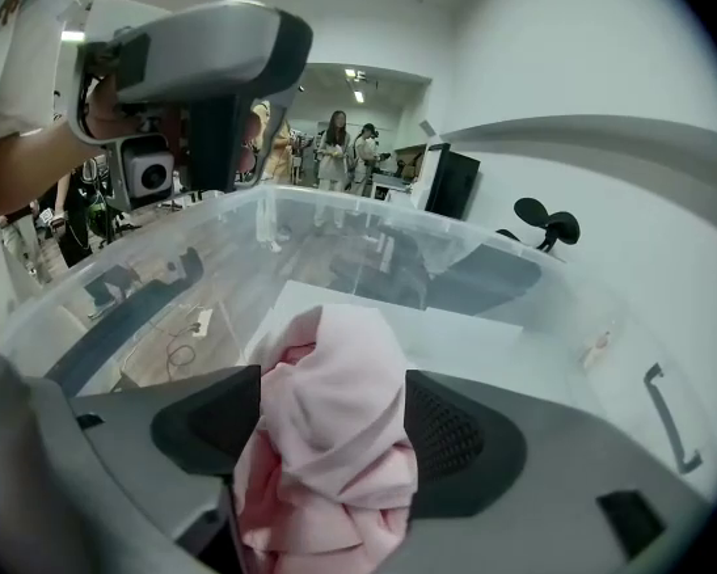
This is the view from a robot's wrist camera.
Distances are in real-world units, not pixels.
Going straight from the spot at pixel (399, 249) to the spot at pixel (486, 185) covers 1499 mm.
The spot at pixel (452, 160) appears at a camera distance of 1232 mm.
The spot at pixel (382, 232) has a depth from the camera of 219 mm.
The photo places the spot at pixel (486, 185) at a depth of 1233 mm.
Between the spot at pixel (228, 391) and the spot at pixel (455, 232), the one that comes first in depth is the spot at pixel (228, 391).
